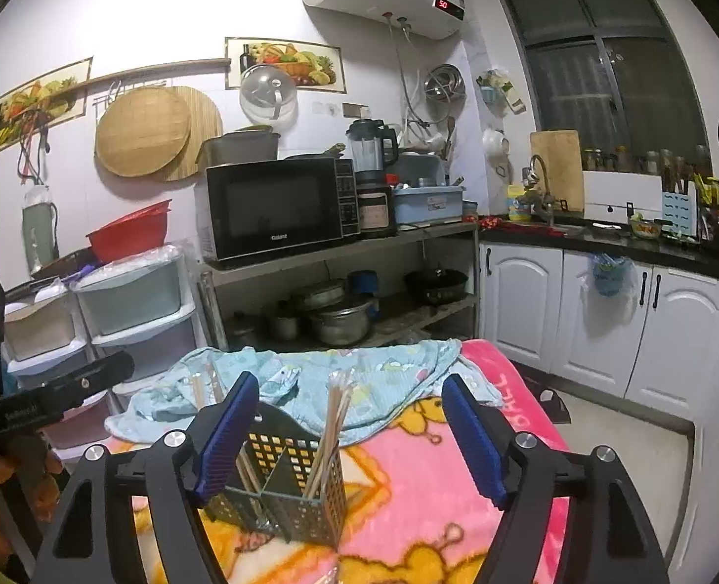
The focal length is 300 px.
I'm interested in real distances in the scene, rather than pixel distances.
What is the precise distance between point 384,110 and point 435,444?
1.54 metres

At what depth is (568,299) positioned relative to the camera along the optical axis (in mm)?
1062

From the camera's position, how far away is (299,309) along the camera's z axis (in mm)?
1082

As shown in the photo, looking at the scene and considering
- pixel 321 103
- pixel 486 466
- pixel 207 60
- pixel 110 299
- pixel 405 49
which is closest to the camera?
pixel 486 466

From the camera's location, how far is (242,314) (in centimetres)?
110.3

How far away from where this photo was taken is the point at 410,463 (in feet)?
1.21

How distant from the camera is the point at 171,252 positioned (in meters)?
0.68

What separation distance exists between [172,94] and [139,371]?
39.18 inches

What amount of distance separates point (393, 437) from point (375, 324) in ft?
2.57

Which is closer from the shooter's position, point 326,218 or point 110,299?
point 110,299

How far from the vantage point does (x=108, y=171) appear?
0.75m

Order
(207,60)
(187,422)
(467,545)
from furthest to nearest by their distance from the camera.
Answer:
(207,60) > (187,422) > (467,545)

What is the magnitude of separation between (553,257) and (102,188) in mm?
1781

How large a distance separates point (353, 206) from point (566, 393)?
1.27m

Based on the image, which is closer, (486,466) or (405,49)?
(486,466)

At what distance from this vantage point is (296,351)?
1035 millimetres

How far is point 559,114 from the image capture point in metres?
1.35

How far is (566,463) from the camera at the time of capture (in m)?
0.07

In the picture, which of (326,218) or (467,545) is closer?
(467,545)

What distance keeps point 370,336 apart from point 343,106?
1.07 metres

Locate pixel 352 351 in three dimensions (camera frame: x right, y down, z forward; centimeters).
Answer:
(-1.7, 14.0, 70.8)

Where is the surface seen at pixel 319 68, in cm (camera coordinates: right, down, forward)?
(-18.0, -107.1, 115.4)

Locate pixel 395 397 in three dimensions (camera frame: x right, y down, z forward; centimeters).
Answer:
(6.3, 18.1, 49.8)
